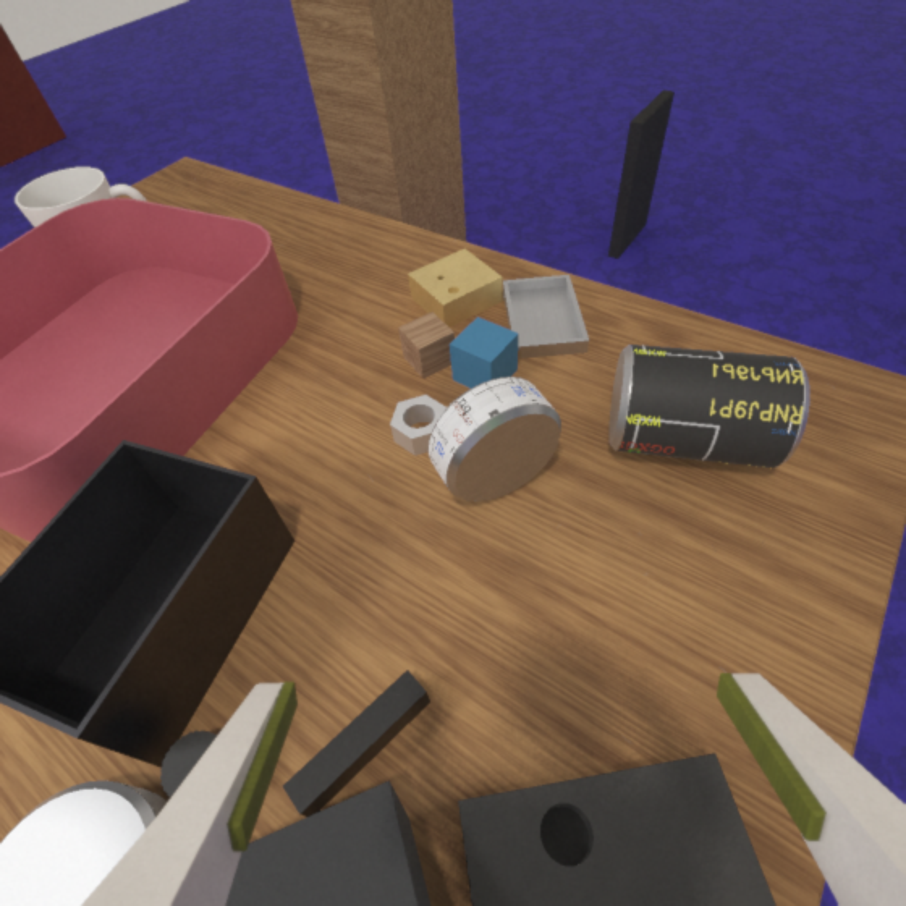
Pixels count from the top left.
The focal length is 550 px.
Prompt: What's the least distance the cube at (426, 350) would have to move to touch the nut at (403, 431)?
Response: 3.9cm

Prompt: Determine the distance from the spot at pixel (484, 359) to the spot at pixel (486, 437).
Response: 11.2cm

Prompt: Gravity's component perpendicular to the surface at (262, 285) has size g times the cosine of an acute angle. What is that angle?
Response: 90°

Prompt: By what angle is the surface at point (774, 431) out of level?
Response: 62°

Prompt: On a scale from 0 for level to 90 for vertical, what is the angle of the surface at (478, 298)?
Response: 89°

